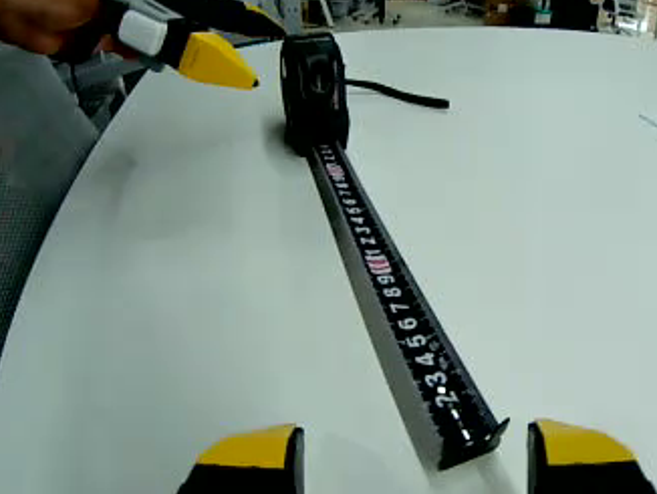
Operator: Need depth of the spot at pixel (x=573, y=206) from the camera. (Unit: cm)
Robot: 24.3 cm
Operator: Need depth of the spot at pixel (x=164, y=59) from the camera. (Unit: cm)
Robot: 20.8 cm
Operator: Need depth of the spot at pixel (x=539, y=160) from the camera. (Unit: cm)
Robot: 29.3 cm
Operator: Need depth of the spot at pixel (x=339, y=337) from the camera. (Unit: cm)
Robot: 18.9 cm
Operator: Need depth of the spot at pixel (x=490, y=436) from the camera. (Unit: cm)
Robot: 12.8 cm
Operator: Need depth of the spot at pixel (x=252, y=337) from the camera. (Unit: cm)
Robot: 19.4 cm
